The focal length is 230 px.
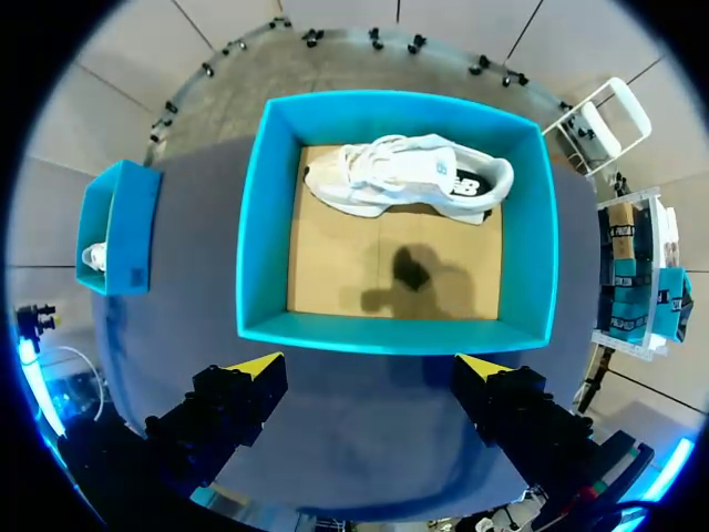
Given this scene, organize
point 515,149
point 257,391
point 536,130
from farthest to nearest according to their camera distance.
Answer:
point 515,149 > point 536,130 > point 257,391

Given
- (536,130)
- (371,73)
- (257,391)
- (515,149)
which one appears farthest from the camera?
(371,73)

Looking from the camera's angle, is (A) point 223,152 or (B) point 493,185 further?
(A) point 223,152

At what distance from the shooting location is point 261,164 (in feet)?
0.788

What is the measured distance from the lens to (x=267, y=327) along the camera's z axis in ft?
0.835

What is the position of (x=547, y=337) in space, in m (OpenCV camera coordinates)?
(0.220, 0.080, 0.220)

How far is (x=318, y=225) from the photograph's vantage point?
359 mm

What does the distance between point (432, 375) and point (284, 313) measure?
26.8 centimetres

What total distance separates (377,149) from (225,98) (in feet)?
6.040

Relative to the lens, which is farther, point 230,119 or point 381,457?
point 230,119

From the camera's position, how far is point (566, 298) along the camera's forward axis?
1.156 ft

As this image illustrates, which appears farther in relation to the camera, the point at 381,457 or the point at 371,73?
the point at 371,73

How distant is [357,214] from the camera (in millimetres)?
340

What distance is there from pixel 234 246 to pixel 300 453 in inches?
17.58

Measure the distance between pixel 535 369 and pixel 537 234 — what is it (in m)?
0.291

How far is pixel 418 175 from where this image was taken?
260mm

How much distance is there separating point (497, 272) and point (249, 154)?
0.504 meters

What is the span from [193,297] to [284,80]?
1.600m

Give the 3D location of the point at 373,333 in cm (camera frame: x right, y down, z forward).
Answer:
(0.5, 7.2, 27.5)

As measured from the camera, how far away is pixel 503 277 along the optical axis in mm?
346

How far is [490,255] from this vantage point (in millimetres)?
352

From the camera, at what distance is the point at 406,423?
0.365m

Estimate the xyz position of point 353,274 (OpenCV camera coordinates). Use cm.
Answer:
(-2.5, 0.2, 35.9)
